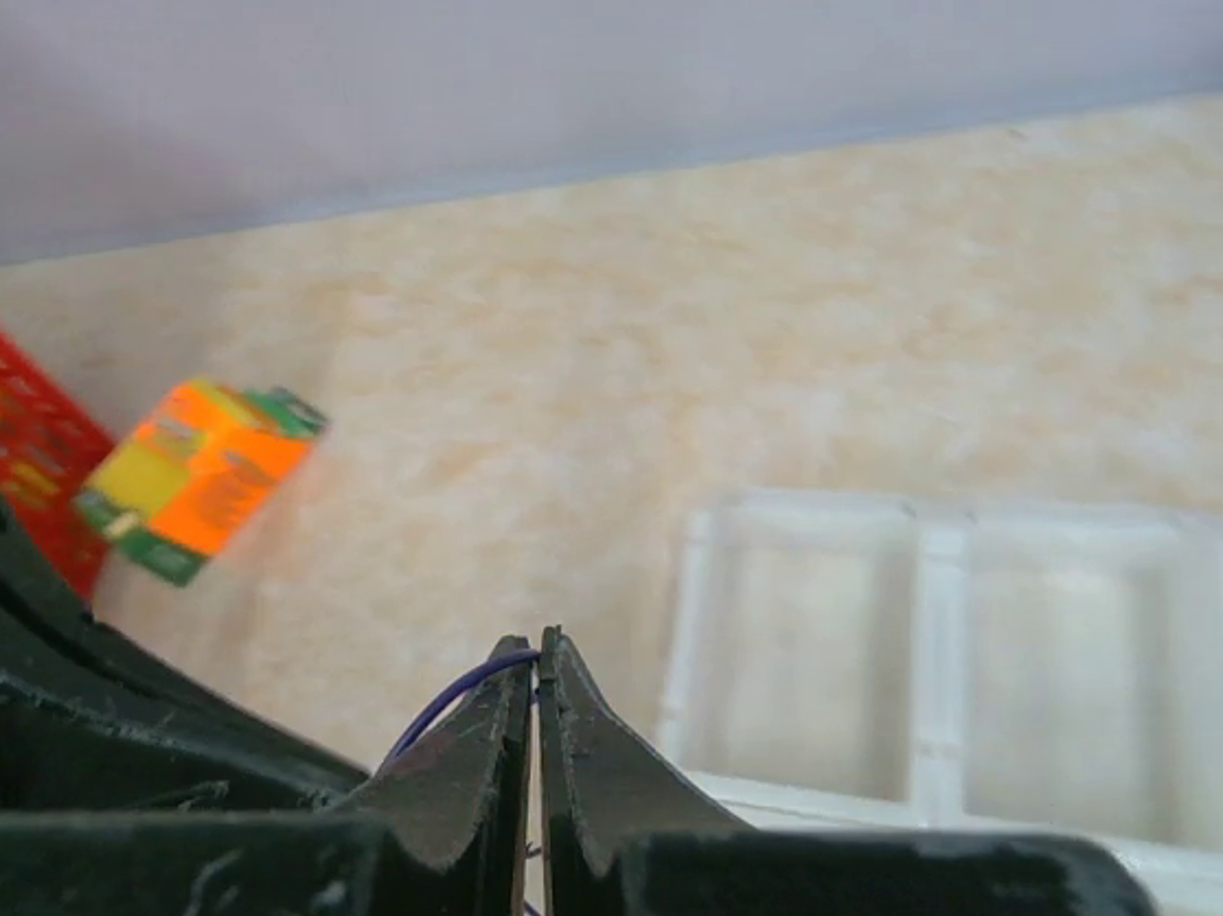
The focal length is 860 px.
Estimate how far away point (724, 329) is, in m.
0.58
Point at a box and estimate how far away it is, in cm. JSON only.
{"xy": [215, 448], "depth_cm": 57.2}
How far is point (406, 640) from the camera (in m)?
0.55
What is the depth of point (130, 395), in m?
0.71
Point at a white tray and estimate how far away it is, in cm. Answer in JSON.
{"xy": [893, 662], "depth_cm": 45.7}
